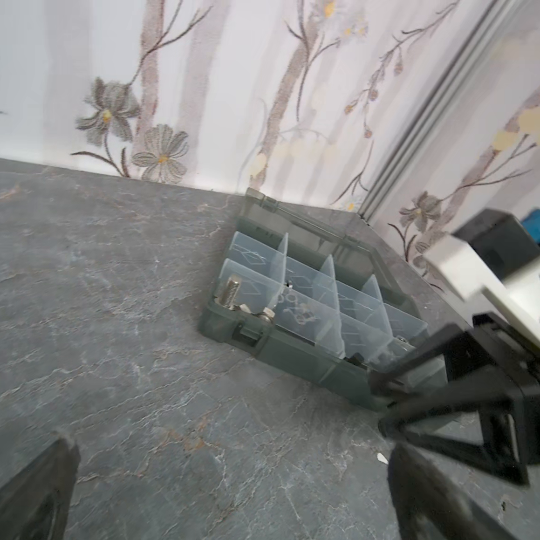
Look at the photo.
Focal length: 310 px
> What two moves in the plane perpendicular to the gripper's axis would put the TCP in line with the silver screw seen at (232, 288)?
right 0.1 inches; down 3.1 inches
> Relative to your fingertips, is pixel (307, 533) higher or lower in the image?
lower
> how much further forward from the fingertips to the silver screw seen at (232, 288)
9.3 inches
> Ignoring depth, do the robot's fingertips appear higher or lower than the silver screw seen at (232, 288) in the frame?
lower
